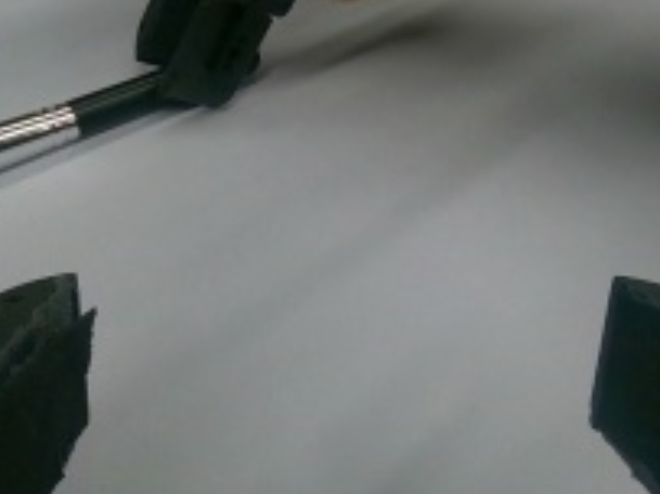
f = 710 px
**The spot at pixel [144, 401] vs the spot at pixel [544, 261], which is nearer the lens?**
the spot at pixel [144, 401]

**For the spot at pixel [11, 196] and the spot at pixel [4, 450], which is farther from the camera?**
the spot at pixel [11, 196]

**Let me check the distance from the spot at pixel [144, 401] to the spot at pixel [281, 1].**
14.0 cm

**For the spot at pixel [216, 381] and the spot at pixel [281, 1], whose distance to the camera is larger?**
the spot at pixel [281, 1]

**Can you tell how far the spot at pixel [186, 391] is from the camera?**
17.5 cm

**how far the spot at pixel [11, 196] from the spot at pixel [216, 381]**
9.1 cm

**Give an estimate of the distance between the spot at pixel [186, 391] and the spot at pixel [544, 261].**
11.4 cm

